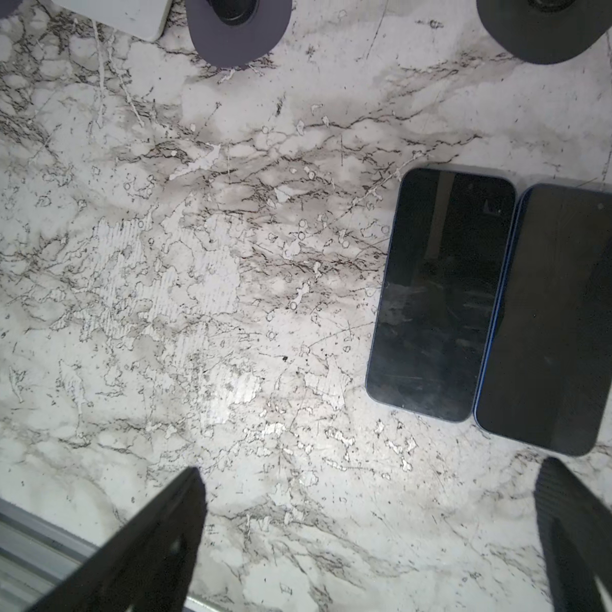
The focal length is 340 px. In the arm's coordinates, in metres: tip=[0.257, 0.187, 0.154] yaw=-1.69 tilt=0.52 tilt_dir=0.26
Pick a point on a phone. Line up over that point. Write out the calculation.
Phone: at (454, 209)
Spot straight below the gripper: (390, 377)
Error right in the image: about 0.040 m
Error up in the image: about 0.101 m
Image right, in the arm's axes = (cos(yaw), sin(yaw)) = (cos(-1.69), sin(-1.69)) = (-0.119, -0.993)
Image up, in the arm's axes = (-sin(yaw), cos(yaw)) = (0.993, -0.119)
Move = error right * image right + error up * image up = 0.040 * (-0.119, -0.993) + 0.101 * (0.993, -0.119) = (0.096, -0.052) m
New position = tip + move = (0.257, 0.187) + (0.096, -0.052) = (0.353, 0.135) m
Distance to move = sqrt(0.096^2 + (-0.052)^2) = 0.109 m
Lined up already (within 0.02 m)? 0.109 >= 0.02, so no
